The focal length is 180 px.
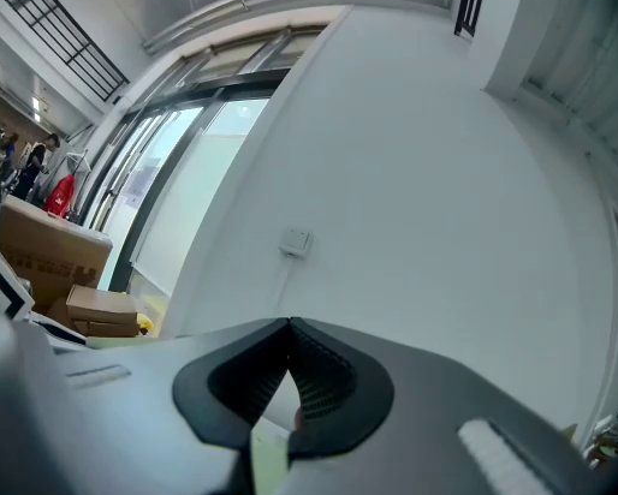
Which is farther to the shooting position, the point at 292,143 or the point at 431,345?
the point at 292,143

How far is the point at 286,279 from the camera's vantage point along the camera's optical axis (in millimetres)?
538

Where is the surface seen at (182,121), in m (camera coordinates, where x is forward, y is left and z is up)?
(1.350, 1.298, 1.288)

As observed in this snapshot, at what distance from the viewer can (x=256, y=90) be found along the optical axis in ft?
4.018

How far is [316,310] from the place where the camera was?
19.89 inches

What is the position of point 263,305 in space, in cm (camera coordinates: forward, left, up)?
(52.6, 13.2, -17.7)

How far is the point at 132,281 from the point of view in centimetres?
103.0

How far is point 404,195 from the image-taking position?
54.2 cm

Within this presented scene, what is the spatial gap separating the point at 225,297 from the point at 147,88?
179.03 inches

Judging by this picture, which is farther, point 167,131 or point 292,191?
point 167,131

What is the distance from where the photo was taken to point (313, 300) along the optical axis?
514 mm

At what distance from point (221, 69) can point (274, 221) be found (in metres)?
2.902

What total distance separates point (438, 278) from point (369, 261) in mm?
209

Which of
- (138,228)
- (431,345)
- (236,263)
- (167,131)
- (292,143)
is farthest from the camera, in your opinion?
(167,131)

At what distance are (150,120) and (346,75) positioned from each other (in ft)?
8.017

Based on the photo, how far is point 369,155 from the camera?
0.590 m

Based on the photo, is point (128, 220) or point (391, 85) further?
point (128, 220)

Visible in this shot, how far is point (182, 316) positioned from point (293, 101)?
40.93 inches

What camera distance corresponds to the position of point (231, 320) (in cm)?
52.5

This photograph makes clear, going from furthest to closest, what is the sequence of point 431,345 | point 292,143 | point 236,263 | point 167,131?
point 167,131 → point 292,143 → point 236,263 → point 431,345

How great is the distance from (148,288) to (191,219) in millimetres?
608

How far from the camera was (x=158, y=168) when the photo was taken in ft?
3.947

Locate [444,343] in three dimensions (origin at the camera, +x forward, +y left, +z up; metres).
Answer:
(0.431, -0.381, -0.273)
